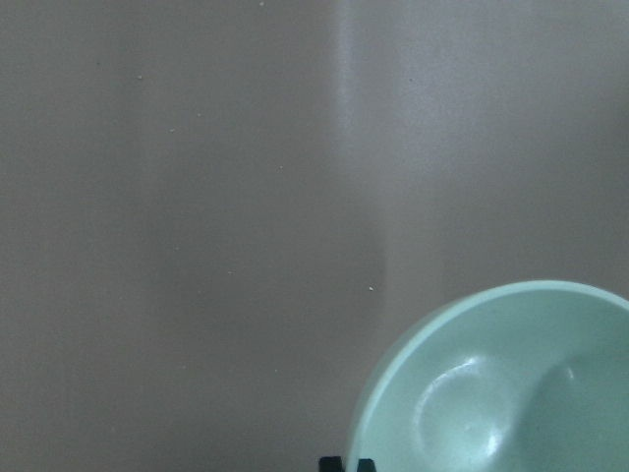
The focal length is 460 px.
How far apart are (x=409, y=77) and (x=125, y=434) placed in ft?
0.909

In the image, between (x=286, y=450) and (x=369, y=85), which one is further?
(x=369, y=85)

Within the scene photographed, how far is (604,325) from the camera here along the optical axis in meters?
0.189

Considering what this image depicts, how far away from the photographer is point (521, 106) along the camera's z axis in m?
0.328

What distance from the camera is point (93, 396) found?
243 millimetres

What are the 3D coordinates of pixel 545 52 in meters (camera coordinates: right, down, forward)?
(0.171, -0.138, 0.338)

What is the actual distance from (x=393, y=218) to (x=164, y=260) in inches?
5.62

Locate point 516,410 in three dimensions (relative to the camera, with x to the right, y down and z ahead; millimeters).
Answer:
(90, 77, 204)

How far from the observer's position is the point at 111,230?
0.253m

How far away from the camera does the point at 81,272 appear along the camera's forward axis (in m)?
0.247

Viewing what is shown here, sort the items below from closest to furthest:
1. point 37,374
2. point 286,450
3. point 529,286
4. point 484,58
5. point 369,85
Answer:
point 529,286, point 37,374, point 286,450, point 369,85, point 484,58

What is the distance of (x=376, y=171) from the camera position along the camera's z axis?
11.63 inches

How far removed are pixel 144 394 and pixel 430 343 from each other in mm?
157

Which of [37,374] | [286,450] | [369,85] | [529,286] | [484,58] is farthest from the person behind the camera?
[484,58]

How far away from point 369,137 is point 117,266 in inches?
6.74

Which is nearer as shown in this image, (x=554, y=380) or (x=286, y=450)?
(x=554, y=380)

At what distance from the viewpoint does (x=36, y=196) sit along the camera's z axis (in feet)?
0.804

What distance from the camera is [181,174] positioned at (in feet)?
0.869

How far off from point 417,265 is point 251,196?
115 millimetres

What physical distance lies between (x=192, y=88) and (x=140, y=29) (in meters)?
0.044

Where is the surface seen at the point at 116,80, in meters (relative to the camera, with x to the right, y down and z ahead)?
(-0.113, -0.091, 0.261)

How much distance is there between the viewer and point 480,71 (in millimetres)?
322

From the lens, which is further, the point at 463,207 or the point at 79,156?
the point at 463,207
